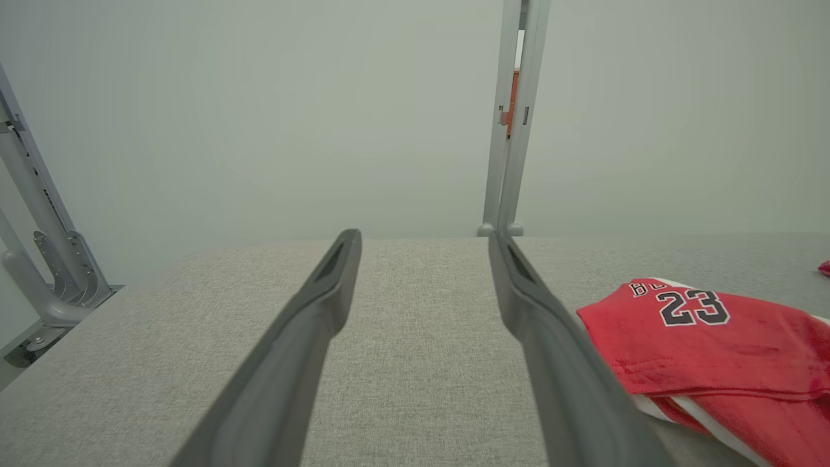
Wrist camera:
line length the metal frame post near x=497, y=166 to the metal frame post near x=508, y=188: 58 mm.
